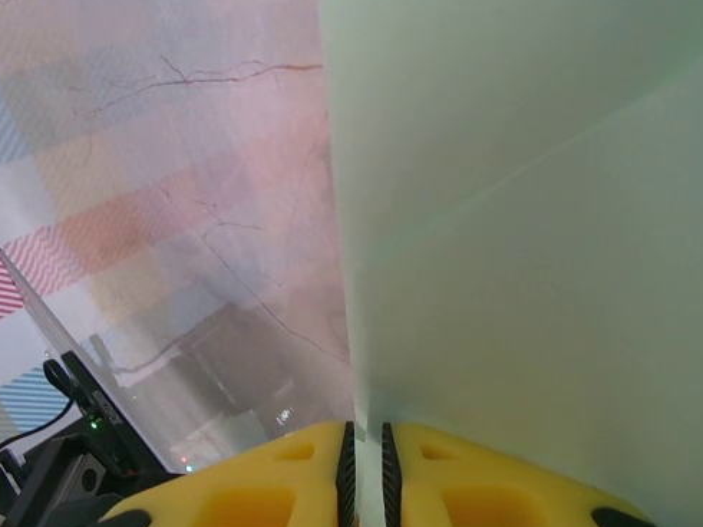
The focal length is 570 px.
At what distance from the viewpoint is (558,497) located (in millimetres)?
66

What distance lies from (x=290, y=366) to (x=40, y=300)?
46.1cm

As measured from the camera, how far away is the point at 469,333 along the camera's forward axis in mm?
71

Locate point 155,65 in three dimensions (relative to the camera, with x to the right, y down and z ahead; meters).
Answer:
(-0.036, -0.037, 0.104)

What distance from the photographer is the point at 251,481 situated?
71 mm

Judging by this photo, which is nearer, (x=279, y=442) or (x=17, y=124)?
(x=279, y=442)

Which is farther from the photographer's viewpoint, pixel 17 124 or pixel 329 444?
pixel 17 124

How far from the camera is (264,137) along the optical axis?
87 mm

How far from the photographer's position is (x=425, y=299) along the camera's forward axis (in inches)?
2.94

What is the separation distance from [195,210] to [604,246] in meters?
0.093

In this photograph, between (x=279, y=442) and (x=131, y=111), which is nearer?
(x=279, y=442)

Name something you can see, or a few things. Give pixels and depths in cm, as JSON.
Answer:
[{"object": "paper", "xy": [570, 177], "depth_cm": 5.0}]

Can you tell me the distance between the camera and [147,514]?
0.064 metres

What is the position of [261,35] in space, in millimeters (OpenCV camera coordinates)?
(-12, -31, 75)

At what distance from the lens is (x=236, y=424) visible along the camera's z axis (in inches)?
7.26

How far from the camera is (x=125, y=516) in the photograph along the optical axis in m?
0.064

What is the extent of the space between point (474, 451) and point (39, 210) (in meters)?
0.275

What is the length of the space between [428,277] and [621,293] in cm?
2.6
